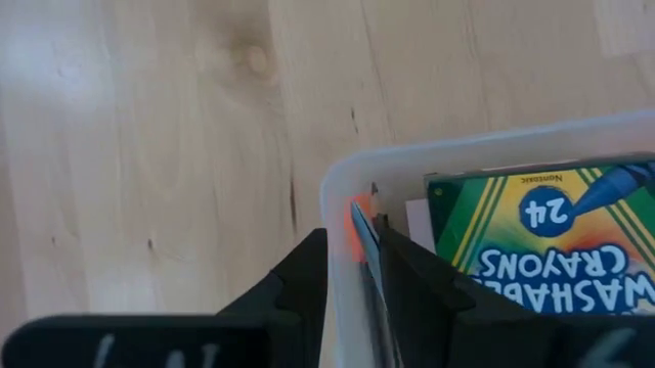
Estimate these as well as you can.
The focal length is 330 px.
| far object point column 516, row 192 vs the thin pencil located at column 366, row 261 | the thin pencil located at column 366, row 261 |
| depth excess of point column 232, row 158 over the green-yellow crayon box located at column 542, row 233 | 0.071 m |
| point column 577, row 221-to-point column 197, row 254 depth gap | 0.080 m |
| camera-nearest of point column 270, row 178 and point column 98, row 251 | point column 270, row 178 |
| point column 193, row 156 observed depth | 0.180 m |
